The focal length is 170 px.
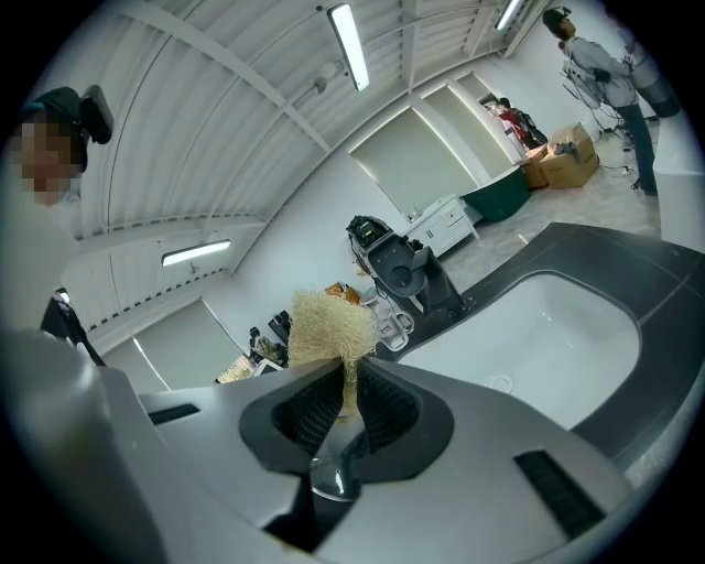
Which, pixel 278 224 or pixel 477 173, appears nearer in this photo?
pixel 477 173

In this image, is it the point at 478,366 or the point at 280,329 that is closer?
the point at 478,366

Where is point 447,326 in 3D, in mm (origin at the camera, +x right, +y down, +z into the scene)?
(232, 118, 364)

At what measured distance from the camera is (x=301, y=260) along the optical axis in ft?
11.049

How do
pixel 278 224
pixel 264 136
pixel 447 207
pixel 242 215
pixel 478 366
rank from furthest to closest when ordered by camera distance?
pixel 278 224
pixel 242 215
pixel 447 207
pixel 264 136
pixel 478 366

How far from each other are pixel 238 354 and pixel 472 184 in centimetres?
594.5

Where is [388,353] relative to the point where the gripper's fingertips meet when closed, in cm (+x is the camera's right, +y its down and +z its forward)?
(10.9, 16.1, 33.8)

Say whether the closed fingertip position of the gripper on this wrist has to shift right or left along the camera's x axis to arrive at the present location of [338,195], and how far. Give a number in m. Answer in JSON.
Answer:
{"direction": "left", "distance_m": 0.240}

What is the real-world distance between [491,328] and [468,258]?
2.111 metres

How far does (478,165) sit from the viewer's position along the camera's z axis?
212.9 cm

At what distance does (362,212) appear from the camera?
2.862 metres

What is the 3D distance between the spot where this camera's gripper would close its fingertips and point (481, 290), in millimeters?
431

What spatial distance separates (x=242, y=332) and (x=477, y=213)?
5.354 metres

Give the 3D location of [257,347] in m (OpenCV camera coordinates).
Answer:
(-1.899, 1.393, 2.929)

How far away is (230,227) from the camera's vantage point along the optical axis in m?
2.381

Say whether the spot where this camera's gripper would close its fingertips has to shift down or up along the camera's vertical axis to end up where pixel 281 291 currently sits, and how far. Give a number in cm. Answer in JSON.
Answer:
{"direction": "down", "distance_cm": 26.0}

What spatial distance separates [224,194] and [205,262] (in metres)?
1.777

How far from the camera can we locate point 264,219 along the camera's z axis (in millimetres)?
3094

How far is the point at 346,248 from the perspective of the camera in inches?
122.13

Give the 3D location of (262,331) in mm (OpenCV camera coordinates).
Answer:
(-2278, 1353, 3843)

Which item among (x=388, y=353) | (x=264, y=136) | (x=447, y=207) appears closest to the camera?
(x=388, y=353)

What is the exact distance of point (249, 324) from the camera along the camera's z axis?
366.9cm

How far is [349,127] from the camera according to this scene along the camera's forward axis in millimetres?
2268

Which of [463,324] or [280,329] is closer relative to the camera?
[463,324]

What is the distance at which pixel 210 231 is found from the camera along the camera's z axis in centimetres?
226.4

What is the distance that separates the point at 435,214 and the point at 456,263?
0.778 metres

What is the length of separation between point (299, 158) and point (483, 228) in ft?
10.693
